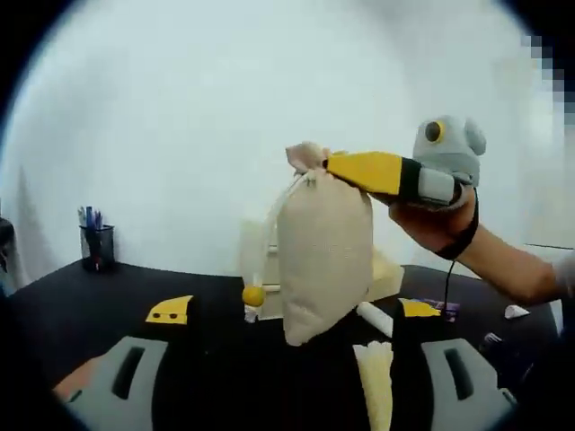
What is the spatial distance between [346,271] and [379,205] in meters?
0.611

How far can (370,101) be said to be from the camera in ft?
1.994

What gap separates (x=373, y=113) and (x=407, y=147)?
23.9cm

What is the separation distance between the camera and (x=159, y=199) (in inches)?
14.81

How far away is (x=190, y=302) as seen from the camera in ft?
0.318

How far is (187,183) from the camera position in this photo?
401mm

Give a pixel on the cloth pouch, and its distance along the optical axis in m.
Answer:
[323, 260], 0.093 m

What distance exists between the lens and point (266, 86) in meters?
0.456

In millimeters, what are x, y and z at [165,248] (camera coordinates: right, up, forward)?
(-306, -81, 386)

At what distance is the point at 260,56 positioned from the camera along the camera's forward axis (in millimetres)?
439

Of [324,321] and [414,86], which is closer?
[324,321]

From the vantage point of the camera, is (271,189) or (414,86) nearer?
(271,189)

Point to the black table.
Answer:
(81, 304)

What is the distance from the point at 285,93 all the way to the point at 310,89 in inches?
3.73

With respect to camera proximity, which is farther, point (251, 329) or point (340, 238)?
point (251, 329)

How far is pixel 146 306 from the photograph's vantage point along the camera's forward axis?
209 mm

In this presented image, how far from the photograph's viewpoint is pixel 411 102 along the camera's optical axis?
717mm

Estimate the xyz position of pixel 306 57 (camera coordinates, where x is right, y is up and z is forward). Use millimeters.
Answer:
(55, 560, 498)

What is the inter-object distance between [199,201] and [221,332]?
0.308 meters
